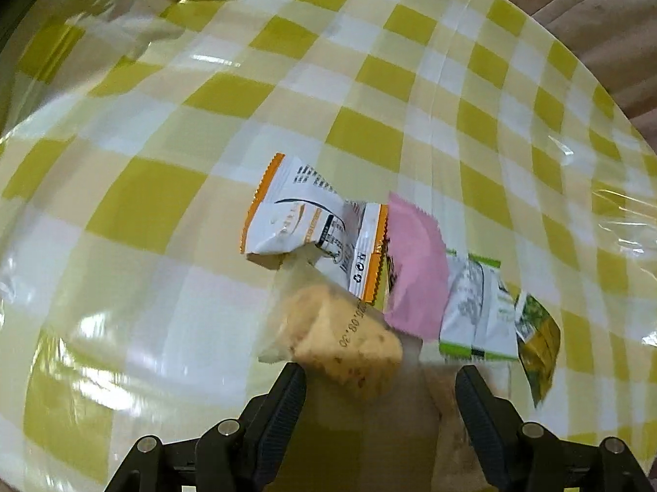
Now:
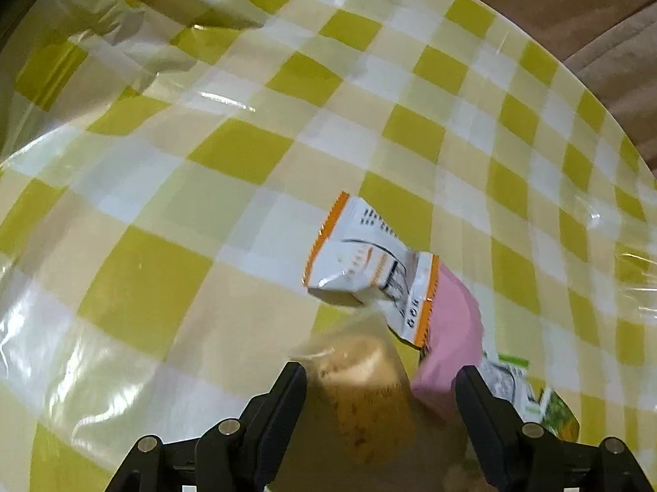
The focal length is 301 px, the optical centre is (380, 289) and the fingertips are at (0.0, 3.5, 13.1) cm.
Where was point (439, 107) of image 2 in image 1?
[409, 56]
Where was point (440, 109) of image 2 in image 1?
[410, 58]
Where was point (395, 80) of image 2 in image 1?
[367, 35]
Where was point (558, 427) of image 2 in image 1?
[536, 324]
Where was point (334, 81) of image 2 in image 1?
[310, 37]
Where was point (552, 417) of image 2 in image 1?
[529, 316]
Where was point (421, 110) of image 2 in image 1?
[392, 59]
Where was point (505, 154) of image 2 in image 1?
[475, 95]
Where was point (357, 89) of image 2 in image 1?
[332, 44]
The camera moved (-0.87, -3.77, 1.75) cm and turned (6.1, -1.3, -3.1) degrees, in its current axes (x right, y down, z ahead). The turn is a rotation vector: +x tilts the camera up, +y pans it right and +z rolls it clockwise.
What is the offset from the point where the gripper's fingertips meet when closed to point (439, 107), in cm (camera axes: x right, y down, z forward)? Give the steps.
Same point in image 1: (409, 56)
Lens distortion: too large to triangulate
Depth ≈ 25.2 cm
Right of the camera ≈ 5.8 cm
Down from the camera ≈ -17.9 cm
From the fingertips = (right, down, depth) - fingertips = (5.8, -17.9, 25.2) - (0.0, 3.5, 13.1) = (5.8, -21.4, 12.1) cm
Is that point where the fingertips would close? no
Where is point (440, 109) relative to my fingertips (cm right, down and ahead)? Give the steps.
Same point in image 1: (410, 58)
Lens distortion: too large to triangulate
Depth ≈ 25.1 cm
Right of the camera ≈ 5.8 cm
Down from the camera ≈ -17.5 cm
From the fingertips = (right, down, depth) - fingertips = (5.8, -17.5, 25.1) - (0.0, 3.5, 13.1) = (5.8, -21.0, 12.0) cm
Is that point where the fingertips would close? no
